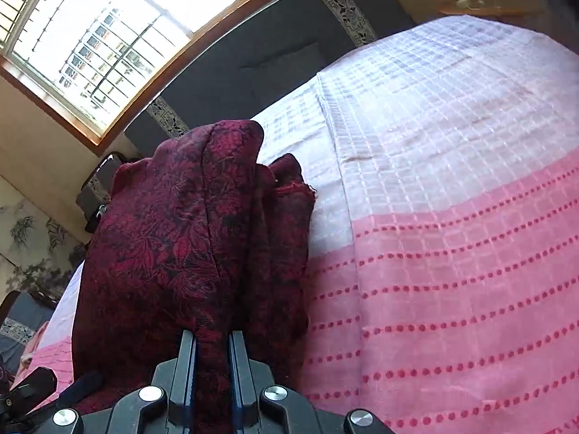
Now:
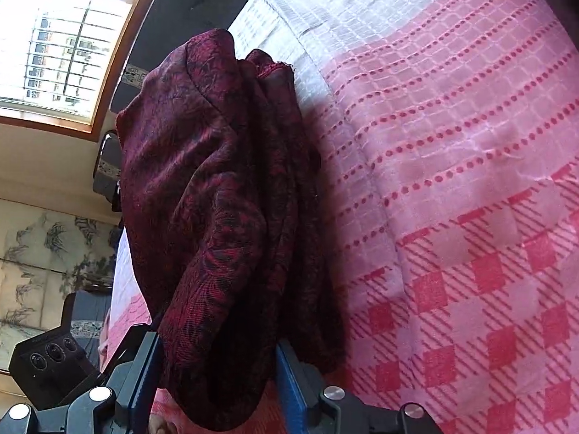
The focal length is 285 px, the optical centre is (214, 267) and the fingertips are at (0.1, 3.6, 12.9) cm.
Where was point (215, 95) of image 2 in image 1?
[215, 215]
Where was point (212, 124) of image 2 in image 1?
[195, 242]
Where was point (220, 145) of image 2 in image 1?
[194, 275]
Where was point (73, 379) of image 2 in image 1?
out of view
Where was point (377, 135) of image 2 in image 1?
[385, 346]
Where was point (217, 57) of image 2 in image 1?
[235, 159]
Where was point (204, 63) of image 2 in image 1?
[221, 160]
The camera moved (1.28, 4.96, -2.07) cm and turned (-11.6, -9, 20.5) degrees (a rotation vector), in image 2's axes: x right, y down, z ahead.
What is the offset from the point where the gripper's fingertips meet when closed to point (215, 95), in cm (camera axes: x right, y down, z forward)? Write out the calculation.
Same point in image 1: (215, 215)
Lens distortion: too large to triangulate
Depth ≈ 14.0 cm
Right of the camera ≈ 0.0 cm
Down from the camera ≈ -9.7 cm
Offset = (right, down, depth) − fingertips = (0.0, -9.7, 14.0) − (0.1, 3.6, 12.9) = (-0.1, -13.3, 1.1) cm
Between the fingers? no
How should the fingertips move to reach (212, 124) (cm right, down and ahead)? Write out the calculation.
Same point in image 1: (195, 242)
Lens distortion: too large to triangulate
Depth ≈ 14.3 cm
Right of the camera ≈ -0.1 cm
Down from the camera ≈ -7.9 cm
Offset = (right, down, depth) − fingertips = (-0.1, -7.9, 14.3) − (0.1, 3.6, 12.9) = (-0.2, -11.5, 1.4) cm
Between the fingers? no
